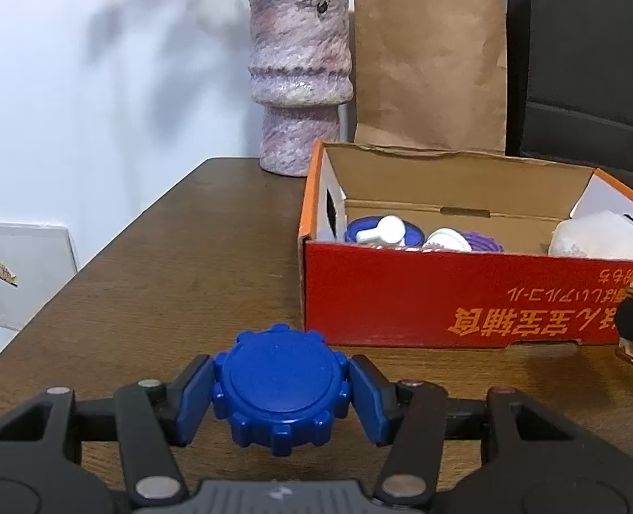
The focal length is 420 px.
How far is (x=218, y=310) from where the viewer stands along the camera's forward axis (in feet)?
0.913

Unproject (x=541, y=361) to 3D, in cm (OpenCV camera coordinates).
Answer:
(14.4, 6.5, 23.5)

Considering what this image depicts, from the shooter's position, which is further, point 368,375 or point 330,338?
point 330,338

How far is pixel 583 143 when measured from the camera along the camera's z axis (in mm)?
450

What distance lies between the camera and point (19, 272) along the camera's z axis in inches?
32.13

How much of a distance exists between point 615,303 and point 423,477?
0.239 meters

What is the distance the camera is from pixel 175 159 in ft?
2.152

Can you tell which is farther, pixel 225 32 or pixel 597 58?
pixel 225 32

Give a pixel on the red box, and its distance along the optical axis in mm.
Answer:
[454,305], 228 mm

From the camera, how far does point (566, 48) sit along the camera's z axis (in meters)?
0.405

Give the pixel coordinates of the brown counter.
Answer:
(150, 280)

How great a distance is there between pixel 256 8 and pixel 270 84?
9.8 centimetres

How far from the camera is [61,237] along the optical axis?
75.2cm

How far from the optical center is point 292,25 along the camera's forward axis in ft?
1.394

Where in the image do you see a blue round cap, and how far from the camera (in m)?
[279, 395], 0.133 m

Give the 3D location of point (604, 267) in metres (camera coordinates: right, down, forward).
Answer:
(0.173, 0.005, 0.209)

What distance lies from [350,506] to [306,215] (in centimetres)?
19.3

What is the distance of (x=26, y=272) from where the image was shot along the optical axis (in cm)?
81.1

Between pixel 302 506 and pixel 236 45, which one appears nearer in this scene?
pixel 302 506

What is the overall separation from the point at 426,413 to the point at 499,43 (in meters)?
0.531
